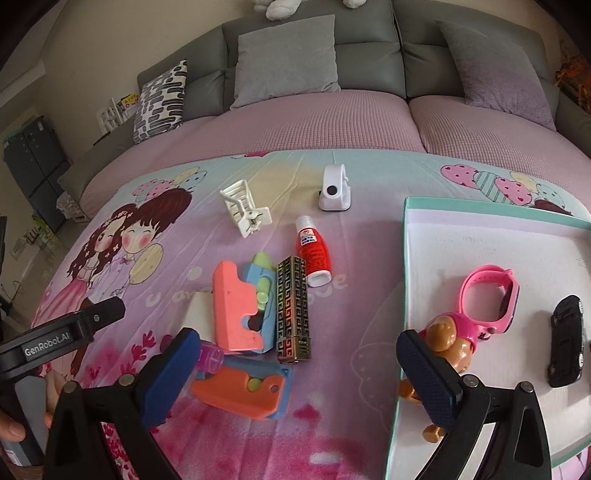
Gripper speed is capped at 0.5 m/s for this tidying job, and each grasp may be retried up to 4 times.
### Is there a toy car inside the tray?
Yes, a black one.

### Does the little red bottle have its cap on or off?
Cap on

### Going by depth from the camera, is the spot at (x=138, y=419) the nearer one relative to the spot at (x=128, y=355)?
yes

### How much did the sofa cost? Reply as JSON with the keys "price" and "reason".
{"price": null, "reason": "The photo can't show what the sofa cost."}

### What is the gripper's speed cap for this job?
The gripper's speed is capped at 0.5 m/s.

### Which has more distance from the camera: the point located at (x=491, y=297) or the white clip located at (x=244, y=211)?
the white clip

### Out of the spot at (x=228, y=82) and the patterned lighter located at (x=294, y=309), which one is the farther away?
the spot at (x=228, y=82)

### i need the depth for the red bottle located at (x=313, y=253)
19 cm

